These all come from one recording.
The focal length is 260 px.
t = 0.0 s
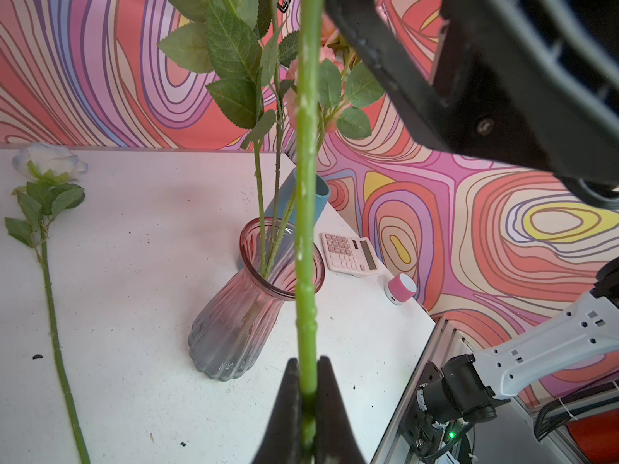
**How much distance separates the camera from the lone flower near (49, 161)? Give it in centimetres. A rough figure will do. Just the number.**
38

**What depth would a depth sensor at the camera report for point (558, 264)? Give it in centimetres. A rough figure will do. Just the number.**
61

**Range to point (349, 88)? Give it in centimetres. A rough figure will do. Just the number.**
25

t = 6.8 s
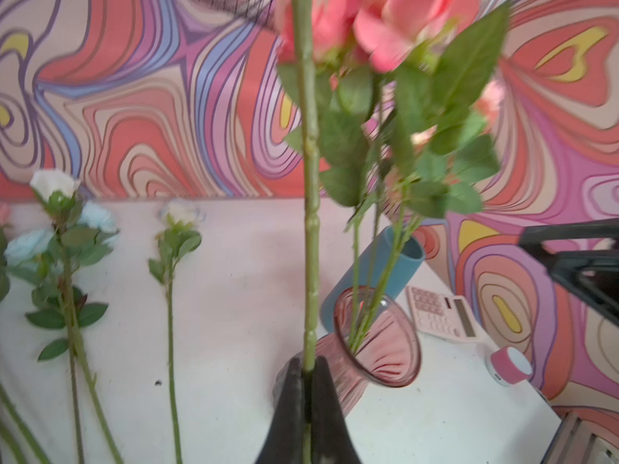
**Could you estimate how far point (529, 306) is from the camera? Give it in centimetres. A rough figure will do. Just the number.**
66

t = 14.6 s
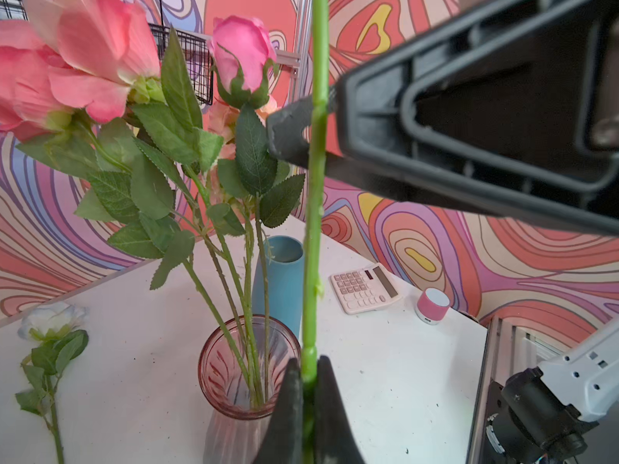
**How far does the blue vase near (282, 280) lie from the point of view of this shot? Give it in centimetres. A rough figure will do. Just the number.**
38

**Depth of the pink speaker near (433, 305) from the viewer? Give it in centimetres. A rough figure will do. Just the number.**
60

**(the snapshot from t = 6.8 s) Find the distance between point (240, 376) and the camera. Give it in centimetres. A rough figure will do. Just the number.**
38

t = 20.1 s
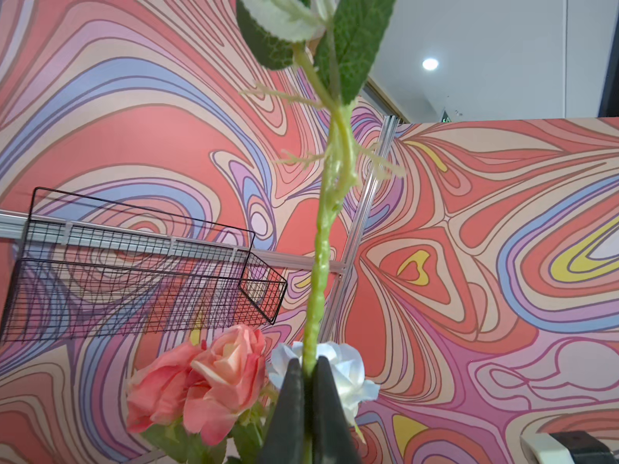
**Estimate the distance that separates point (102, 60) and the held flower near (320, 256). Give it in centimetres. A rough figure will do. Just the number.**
50

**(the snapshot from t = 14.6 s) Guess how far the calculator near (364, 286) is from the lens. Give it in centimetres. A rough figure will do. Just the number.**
65

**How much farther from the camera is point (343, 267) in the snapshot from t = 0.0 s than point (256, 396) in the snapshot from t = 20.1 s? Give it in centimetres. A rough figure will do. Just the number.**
45

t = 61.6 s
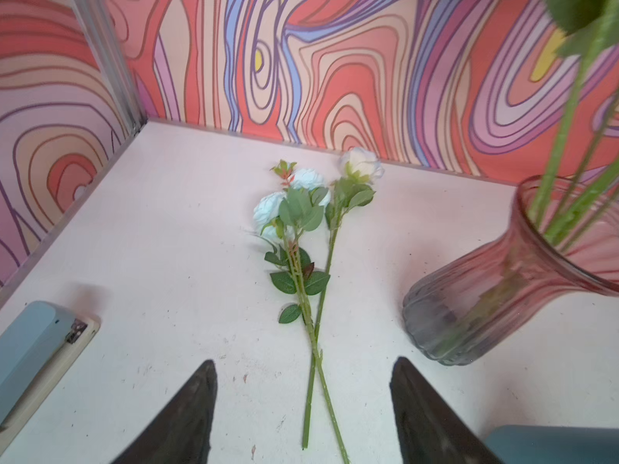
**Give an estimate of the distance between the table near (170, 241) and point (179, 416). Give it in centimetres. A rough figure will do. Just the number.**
36

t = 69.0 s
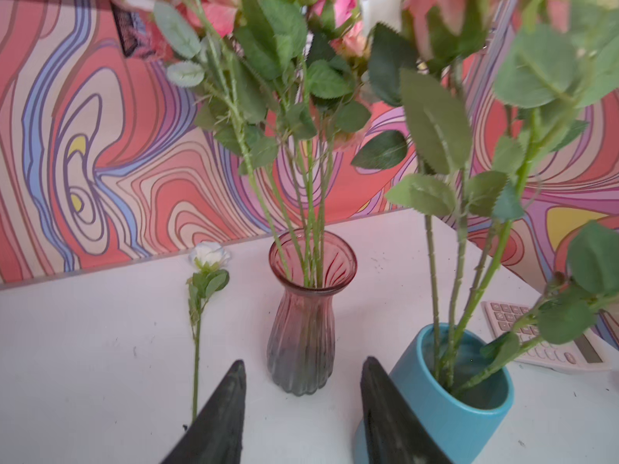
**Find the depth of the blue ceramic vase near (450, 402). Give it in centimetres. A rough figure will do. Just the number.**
19

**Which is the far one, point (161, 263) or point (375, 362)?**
point (161, 263)

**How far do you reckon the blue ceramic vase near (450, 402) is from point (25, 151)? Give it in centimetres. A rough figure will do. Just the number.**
66

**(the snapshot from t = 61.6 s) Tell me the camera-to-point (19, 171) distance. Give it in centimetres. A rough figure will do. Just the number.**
34

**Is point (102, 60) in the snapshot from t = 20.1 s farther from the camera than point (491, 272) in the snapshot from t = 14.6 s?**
no

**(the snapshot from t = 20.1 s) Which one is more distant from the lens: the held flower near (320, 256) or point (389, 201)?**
point (389, 201)

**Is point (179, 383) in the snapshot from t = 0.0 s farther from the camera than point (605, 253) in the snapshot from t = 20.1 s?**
no

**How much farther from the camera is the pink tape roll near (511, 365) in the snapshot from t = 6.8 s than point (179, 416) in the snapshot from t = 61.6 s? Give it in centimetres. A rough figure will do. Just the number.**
49

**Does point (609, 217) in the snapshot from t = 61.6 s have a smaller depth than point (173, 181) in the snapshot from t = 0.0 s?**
yes

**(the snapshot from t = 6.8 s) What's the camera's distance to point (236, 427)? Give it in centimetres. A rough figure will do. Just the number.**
34

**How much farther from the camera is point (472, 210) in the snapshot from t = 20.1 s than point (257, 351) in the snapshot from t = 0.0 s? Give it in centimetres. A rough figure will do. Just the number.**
35

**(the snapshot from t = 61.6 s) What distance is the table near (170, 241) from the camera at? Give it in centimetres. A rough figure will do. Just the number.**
38

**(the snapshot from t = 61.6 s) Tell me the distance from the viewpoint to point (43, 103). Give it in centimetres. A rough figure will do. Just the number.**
36

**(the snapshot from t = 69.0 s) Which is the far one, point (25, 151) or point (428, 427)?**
point (25, 151)

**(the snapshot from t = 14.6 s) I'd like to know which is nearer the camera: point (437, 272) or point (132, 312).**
point (132, 312)

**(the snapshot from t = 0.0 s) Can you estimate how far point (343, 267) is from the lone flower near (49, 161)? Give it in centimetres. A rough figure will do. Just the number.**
58

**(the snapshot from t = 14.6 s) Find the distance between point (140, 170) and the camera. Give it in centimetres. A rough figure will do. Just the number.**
19

